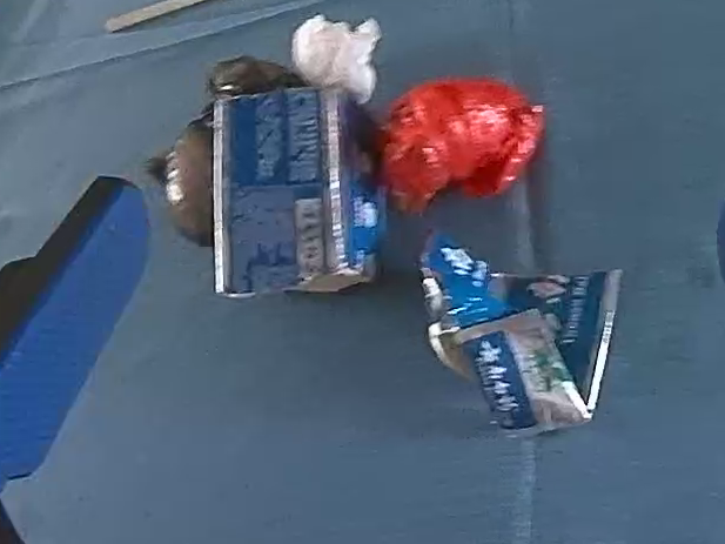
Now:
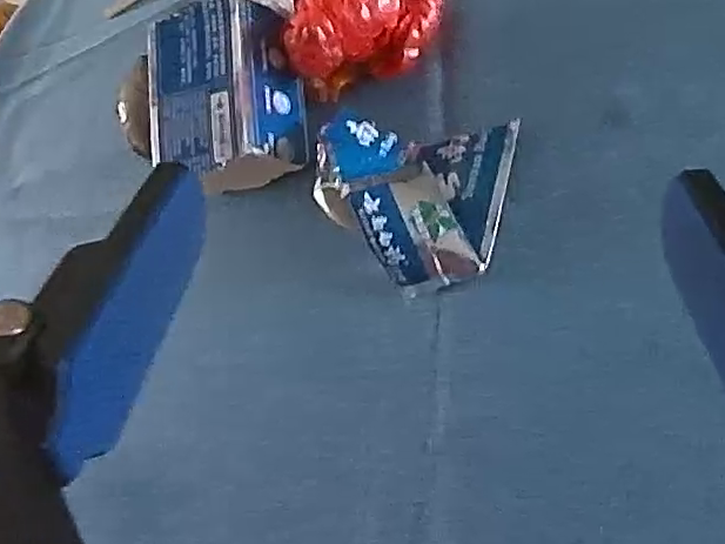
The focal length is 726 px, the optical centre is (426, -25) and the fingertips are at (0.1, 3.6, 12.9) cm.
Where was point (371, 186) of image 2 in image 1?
[488, 334]
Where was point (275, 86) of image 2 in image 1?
[364, 196]
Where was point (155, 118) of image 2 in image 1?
[222, 209]
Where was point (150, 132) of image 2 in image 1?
[215, 224]
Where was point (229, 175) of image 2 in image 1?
[306, 286]
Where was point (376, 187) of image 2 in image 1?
[493, 335]
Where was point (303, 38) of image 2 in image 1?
[412, 155]
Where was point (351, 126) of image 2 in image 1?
[448, 253]
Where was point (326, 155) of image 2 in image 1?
[439, 294]
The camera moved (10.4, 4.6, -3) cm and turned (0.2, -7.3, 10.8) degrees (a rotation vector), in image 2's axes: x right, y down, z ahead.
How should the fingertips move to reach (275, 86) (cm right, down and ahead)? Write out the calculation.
In image 1: (364, 196)
Lens distortion: small
With the camera's turn undone = (364, 196) rotated by (-0.2, 7.3, -10.8) degrees = (499, 198)
Disparity in x = 499 - 275 = 224 px
Pixels from centre = 499 - 426 = 73 px
Depth = (focal length × move right - pixels from centre × move ahead) / disparity = (726 × 10.4 - 73 × (-3)) / 224 = (7550.4 - (-219)) / 224 = 7769.4 / 224 = 34.7 cm
Right of the camera ≈ -7.4 cm
Down from the camera ≈ 5.4 cm
From the fingertips = (right, down, depth) - fingertips = (-7.4, 5.4, 34.7) - (0.1, 3.6, 12.9) = (-7.5, 1.8, 21.8) cm
Would the fingertips close on that exact spot? no
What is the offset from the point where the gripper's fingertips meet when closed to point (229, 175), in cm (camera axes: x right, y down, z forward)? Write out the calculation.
In image 1: (306, 286)
Lens distortion: significant, but it mostly cancels in the depth
With the camera's turn undone = (306, 286) rotated by (-0.2, 7.3, -10.8) degrees = (459, 295)
Disparity in x = 459 - 229 = 230 px
Pixels from centre = 459 - 426 = 33 px
Depth = (focal length × move right - pixels from centre × move ahead) / disparity = (726 × 10.4 - 33 × (-3)) / 230 = (7550.4 - (-99)) / 230 = 7649.4 / 230 = 33.3 cm
Right of the camera ≈ -9.5 cm
Down from the camera ≈ 9.7 cm
From the fingertips = (right, down, depth) - fingertips = (-9.5, 9.7, 33.3) - (0.1, 3.6, 12.9) = (-9.6, 6.1, 20.4) cm
Would the fingertips close on that exact spot? no
